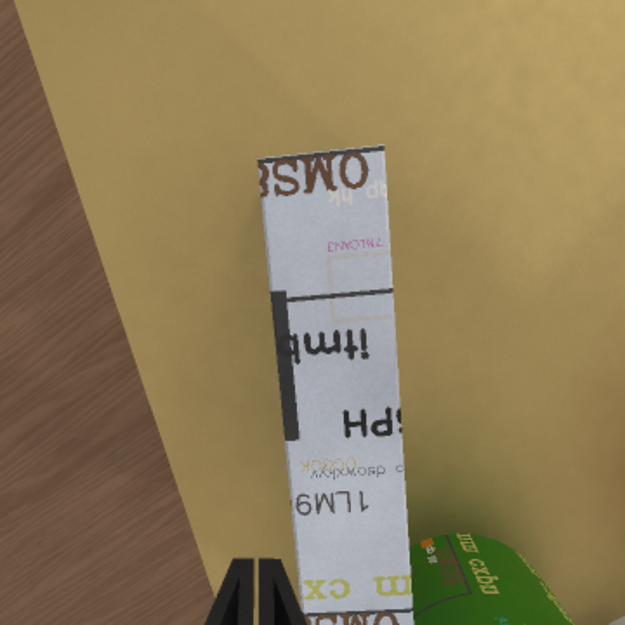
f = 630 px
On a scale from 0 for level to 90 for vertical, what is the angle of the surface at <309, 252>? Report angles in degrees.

approximately 0°

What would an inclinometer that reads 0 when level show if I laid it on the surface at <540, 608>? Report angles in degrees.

approximately 87°

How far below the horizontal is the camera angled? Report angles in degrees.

approximately 79°

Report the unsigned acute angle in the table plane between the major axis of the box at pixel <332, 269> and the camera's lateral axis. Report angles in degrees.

approximately 85°

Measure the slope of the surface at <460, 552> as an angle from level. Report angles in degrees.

approximately 86°

